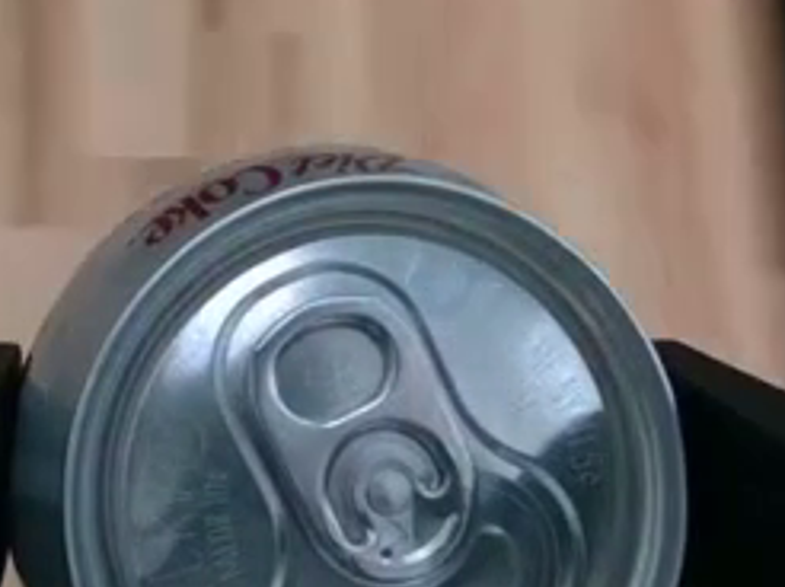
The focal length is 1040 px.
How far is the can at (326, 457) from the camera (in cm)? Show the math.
True size ≈ 6.0 cm
Edge pixels: (17, 457), (681, 457)
Size in the image = 681 - 17 = 664 px
Distance = focal length * true size / size in the image = 1040 * 6.0 / 664 = 9.4 cm
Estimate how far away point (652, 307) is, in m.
0.405
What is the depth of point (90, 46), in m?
0.383
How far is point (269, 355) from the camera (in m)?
0.087
